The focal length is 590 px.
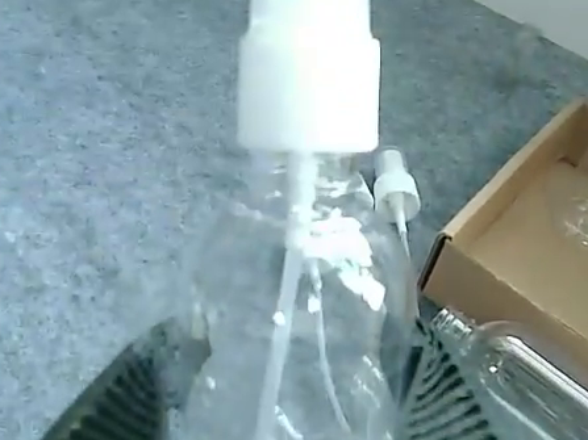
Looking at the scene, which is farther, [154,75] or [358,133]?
[154,75]

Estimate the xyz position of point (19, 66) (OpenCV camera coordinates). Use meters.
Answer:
(-0.165, -0.093, 0.362)

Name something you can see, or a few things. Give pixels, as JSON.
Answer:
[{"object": "clear bottle", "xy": [297, 296]}]

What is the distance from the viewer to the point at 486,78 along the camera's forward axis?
40.6 centimetres

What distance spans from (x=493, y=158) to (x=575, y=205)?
5.3cm

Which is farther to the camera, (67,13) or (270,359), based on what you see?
(67,13)

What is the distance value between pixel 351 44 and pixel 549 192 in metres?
0.28

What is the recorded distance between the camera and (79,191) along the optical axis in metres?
0.30

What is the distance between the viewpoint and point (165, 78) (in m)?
0.37

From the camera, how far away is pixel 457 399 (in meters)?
0.10

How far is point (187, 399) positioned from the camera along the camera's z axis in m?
0.10

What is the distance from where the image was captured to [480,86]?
1.308ft

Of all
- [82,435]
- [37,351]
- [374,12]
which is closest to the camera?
[82,435]

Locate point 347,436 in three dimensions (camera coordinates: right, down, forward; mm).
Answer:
(10, 39, 108)

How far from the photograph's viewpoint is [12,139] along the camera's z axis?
0.32 m

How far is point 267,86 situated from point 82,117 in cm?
27.3

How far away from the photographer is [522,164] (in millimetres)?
287
